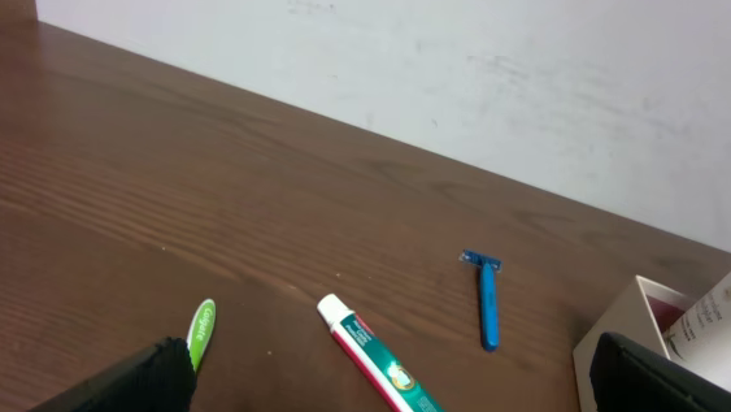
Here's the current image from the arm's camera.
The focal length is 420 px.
measured depth of the spot at (500, 190): 57.1 cm
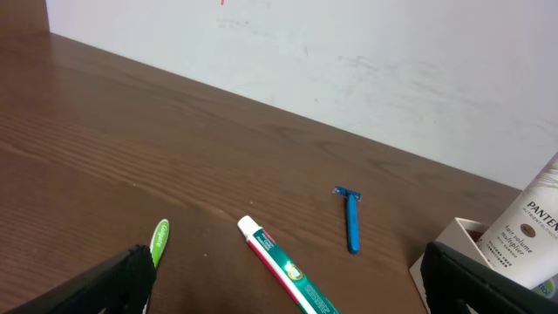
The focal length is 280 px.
measured depth of the spot at (41, 54): 50.8 cm
